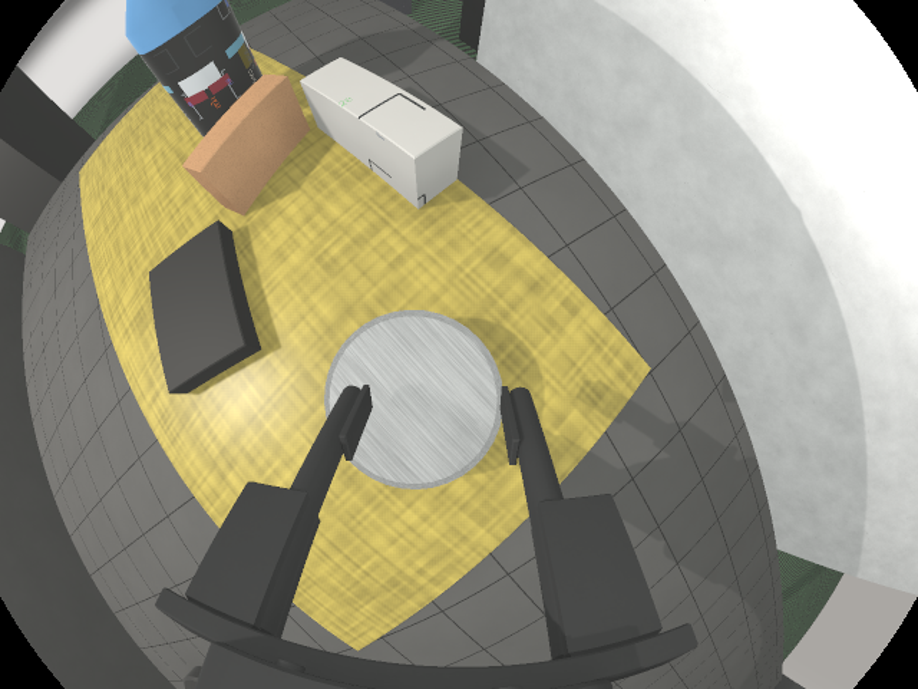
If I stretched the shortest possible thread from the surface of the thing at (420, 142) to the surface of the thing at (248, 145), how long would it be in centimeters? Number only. 0.7
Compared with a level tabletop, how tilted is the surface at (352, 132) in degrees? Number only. 90
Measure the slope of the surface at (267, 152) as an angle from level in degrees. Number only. 90
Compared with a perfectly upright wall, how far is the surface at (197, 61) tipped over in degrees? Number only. 0
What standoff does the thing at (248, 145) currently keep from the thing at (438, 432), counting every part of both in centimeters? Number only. 13.4
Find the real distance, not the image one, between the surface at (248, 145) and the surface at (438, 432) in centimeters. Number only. 20.9
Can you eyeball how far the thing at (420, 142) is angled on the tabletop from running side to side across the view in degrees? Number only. 45
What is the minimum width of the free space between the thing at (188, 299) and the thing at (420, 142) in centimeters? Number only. 9.9
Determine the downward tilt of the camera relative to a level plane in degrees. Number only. 81
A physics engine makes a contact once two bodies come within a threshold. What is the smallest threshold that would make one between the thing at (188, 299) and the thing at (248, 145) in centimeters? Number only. 1.4
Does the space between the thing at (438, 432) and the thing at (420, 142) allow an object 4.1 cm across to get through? Yes
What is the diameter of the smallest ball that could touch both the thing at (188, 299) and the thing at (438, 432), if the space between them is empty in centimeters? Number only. 5.7
